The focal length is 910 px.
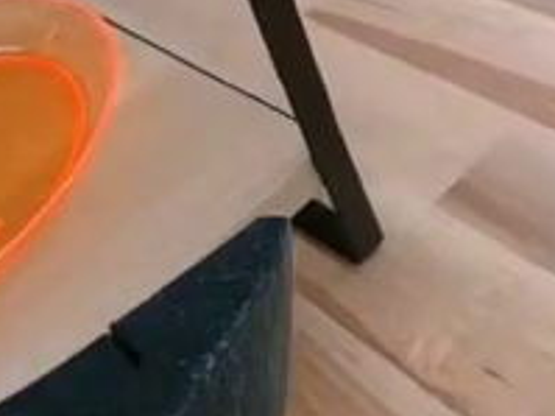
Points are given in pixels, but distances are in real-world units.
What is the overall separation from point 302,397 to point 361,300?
32 mm

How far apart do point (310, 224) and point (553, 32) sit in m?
0.11

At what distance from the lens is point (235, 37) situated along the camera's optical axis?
36.7cm

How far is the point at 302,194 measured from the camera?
24.1 centimetres

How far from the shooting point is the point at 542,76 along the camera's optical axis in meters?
0.29

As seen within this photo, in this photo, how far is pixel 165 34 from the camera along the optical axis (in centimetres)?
38.5

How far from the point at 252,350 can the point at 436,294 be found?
0.18 m

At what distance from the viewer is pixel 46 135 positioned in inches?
10.98

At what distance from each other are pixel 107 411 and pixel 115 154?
203 millimetres

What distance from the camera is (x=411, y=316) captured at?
25.1cm

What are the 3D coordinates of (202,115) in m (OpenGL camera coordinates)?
(-0.021, 0.027, -0.262)

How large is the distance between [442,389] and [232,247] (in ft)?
0.49

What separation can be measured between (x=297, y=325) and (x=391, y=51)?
117mm

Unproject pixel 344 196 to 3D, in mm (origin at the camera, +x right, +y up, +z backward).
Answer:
(19, 4, -252)

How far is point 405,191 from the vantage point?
0.924 feet

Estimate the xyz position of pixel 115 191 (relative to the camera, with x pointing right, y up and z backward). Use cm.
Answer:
(-4.3, 0.5, -25.2)

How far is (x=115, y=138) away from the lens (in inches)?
10.55

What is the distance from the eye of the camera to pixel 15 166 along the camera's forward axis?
0.27 metres
